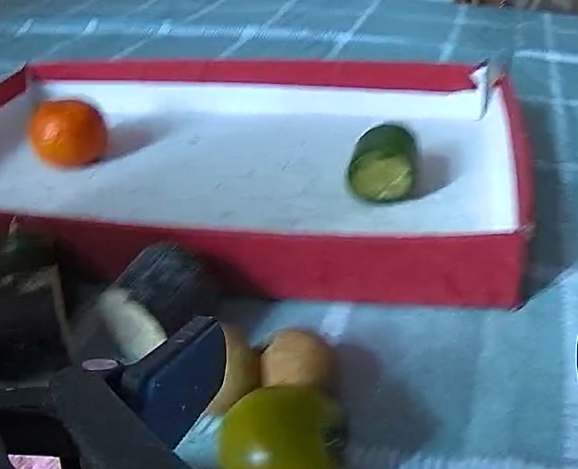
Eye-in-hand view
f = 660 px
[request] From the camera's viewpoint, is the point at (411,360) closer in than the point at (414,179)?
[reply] Yes.
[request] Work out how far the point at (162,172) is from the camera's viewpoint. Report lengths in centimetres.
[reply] 35.2
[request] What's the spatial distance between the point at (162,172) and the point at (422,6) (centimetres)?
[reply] 41.6
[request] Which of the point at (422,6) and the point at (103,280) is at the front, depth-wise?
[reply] point at (103,280)
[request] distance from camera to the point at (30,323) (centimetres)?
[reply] 21.0
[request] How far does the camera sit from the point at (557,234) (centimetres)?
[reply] 28.2
